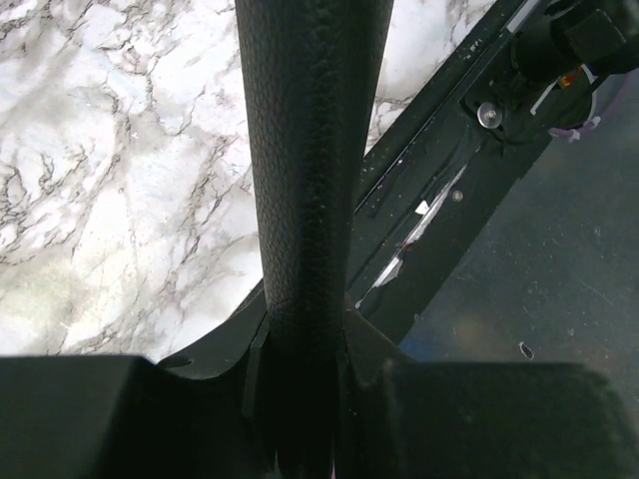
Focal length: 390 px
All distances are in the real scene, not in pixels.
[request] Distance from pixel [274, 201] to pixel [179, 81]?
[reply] Approximately 35.0 centimetres.
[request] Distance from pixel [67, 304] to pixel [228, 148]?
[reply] Approximately 20.1 centimetres.
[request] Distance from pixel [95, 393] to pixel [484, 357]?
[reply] Approximately 46.5 centimetres.
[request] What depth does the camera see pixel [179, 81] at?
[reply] About 36.2 centimetres.
